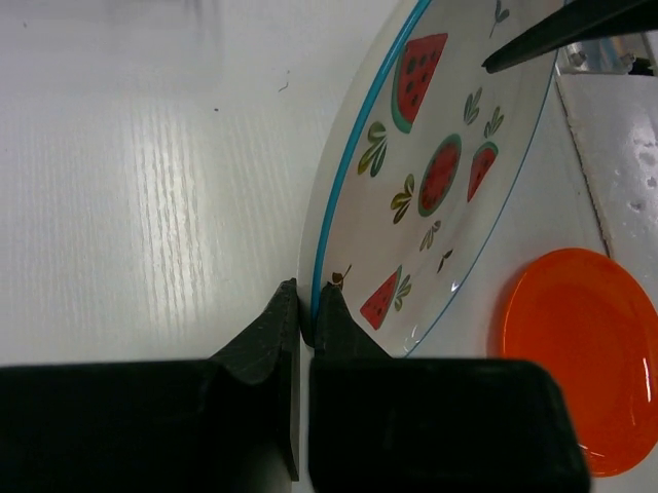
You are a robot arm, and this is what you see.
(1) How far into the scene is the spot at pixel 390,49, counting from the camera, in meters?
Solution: Around 0.105 m.
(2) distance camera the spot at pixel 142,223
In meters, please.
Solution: 0.217 m.
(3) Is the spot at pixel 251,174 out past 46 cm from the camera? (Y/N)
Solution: N
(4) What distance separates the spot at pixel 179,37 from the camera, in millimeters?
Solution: About 246 mm from the camera.
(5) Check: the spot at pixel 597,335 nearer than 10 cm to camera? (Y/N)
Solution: N
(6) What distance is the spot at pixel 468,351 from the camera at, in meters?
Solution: I'd estimate 0.261 m.
